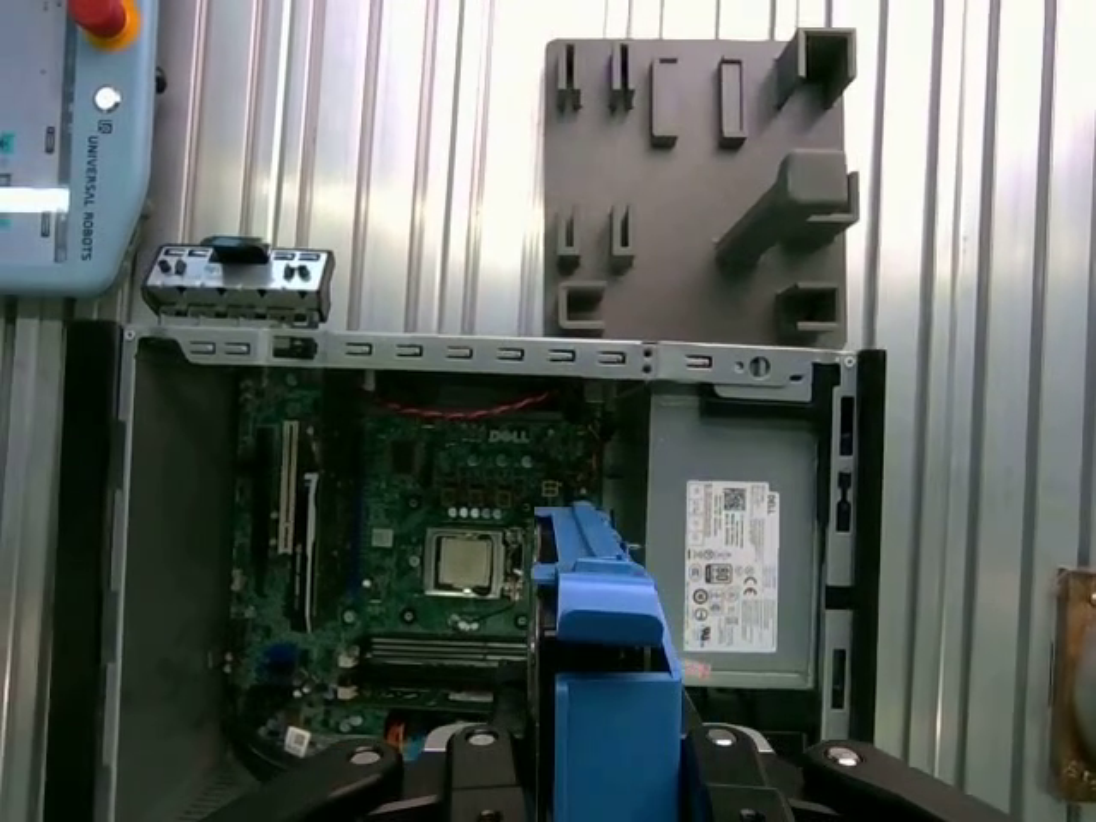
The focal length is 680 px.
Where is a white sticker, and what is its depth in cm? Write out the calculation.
Pixel: (726, 547)
Edge pixels: (731, 482), (731, 653)
Apparent size = 653 - 482 = 171 px
Physical size ≈ 7.8 cm
Distance = focal length · physical size / apparent size = 680 · 7.8 / 171 = 31.0 cm
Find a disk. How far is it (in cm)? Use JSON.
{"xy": [600, 668], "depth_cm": 11.6}
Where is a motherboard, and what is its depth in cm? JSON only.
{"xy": [437, 530], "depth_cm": 44.1}
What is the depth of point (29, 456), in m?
0.464
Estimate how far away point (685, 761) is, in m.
0.113
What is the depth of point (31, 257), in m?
0.434
